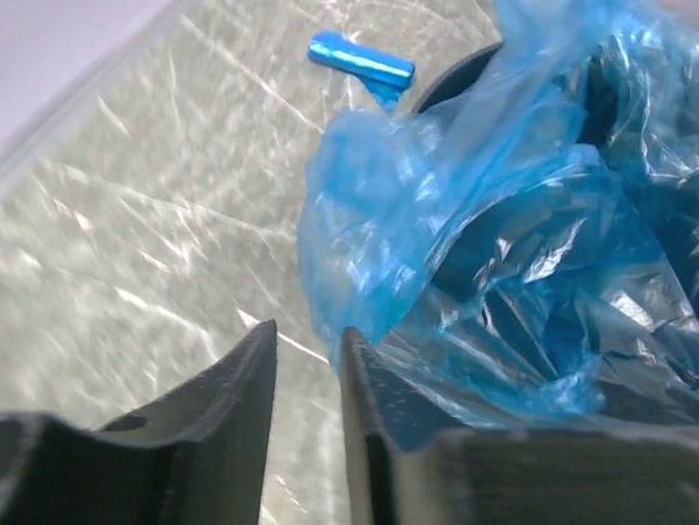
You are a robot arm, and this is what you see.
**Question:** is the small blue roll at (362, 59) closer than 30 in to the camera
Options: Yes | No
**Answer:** Yes

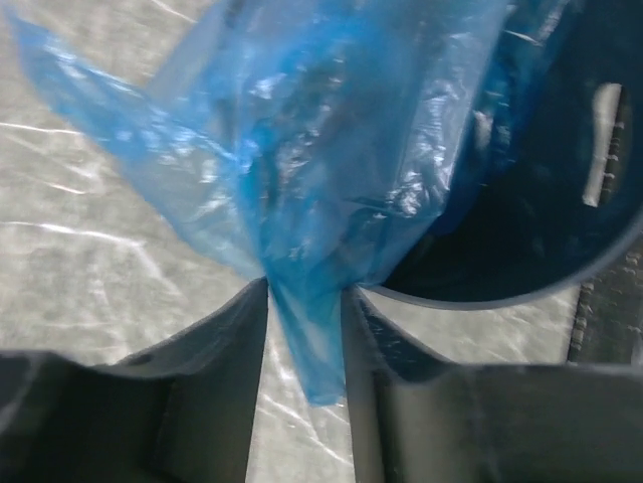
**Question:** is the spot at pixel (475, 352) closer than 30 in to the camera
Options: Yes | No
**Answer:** Yes

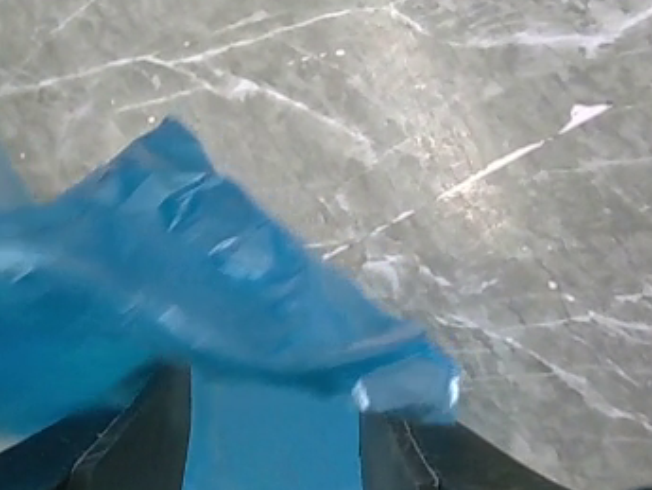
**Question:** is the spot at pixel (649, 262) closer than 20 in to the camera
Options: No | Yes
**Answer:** Yes

